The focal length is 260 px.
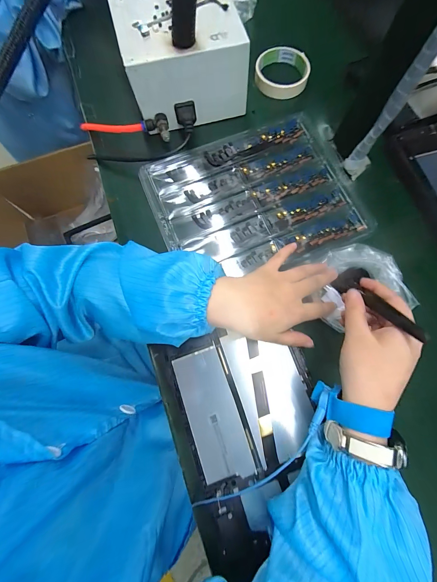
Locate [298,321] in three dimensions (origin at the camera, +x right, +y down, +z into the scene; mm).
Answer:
(89, 31, 277)

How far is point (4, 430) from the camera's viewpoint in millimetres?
197

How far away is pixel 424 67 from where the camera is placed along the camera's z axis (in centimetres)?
22.8

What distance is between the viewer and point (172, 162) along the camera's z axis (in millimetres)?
379

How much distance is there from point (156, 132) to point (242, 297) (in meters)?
0.317

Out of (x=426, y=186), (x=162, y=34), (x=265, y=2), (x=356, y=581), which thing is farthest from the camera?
(x=265, y=2)

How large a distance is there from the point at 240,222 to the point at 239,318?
0.533 ft

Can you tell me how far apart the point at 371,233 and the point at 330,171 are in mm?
112

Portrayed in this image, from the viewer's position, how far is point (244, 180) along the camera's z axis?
1.209 feet

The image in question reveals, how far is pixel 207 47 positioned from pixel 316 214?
249 mm

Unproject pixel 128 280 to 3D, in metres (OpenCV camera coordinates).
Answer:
(-0.087, -0.013, 0.261)

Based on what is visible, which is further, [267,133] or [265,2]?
[265,2]

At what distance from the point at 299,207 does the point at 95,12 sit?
1.728 feet

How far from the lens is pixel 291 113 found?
39.1 cm

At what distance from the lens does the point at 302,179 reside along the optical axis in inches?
14.49

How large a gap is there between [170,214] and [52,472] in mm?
295

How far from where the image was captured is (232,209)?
14.20 inches

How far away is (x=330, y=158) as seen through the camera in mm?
371

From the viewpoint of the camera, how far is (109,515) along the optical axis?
223mm

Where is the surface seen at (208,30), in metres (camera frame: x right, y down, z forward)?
(-0.011, -0.328, 0.306)

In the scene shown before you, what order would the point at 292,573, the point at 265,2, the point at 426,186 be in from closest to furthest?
the point at 292,573, the point at 426,186, the point at 265,2

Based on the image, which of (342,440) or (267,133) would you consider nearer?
(342,440)
